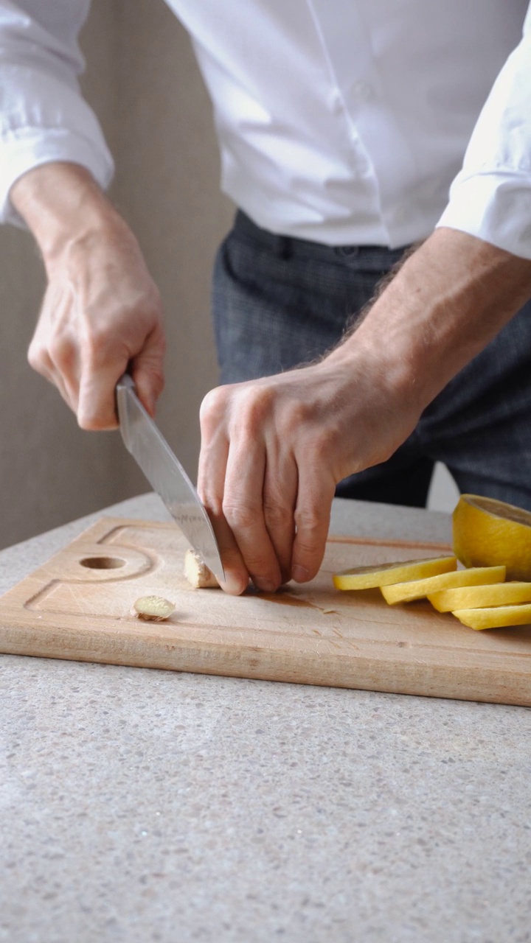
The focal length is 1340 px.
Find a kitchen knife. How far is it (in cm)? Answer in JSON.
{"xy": [165, 474], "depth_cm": 84.6}
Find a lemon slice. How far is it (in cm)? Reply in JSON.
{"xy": [442, 583], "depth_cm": 75.6}
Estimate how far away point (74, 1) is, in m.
1.078
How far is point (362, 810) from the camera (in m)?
0.614
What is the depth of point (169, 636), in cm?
72.2
